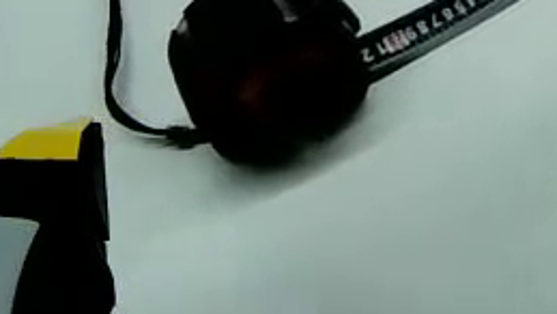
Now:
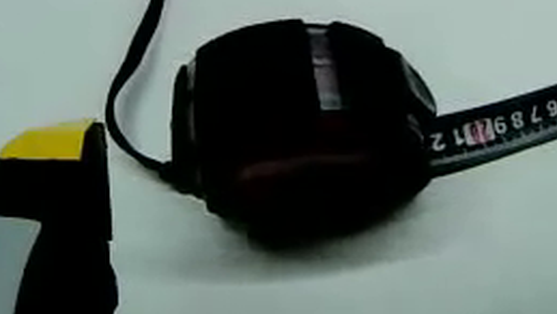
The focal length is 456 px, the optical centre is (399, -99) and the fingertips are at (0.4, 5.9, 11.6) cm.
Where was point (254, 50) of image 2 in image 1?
out of view
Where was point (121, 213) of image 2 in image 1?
[117, 204]
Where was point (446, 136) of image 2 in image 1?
[372, 49]
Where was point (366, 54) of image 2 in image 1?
out of view
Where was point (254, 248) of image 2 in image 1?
[246, 178]
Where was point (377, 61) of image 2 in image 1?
out of view
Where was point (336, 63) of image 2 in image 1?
out of view
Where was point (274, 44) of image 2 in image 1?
out of view
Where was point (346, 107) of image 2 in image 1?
[301, 19]
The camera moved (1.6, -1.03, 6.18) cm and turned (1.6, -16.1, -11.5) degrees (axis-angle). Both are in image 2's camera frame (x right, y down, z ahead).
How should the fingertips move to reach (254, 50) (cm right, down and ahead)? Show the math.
Same point in image 1: out of view, so can't triangulate
Depth by eye ≈ 12.2 cm
Right of the camera ≈ -4.2 cm
Down from the camera ≈ 4.3 cm
Offset = (right, down, depth) - fingertips = (-4.2, 4.3, 12.2) - (0.4, 5.9, 11.6) = (-4.6, -1.6, 0.6) cm
If I closed now, would that point be between the fingertips? maybe
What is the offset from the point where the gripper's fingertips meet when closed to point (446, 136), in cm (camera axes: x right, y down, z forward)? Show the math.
Same point in image 1: (372, 49)
Lens distortion: too large to triangulate
Depth by eye ≈ 17.5 cm
Right of the camera ≈ 2.0 cm
Down from the camera ≈ 10.0 cm
Offset = (right, down, depth) - fingertips = (2.0, 10.0, 17.5) - (0.4, 5.9, 11.6) = (1.6, 4.1, 5.9) cm
If I closed now, would that point be between the fingertips? no
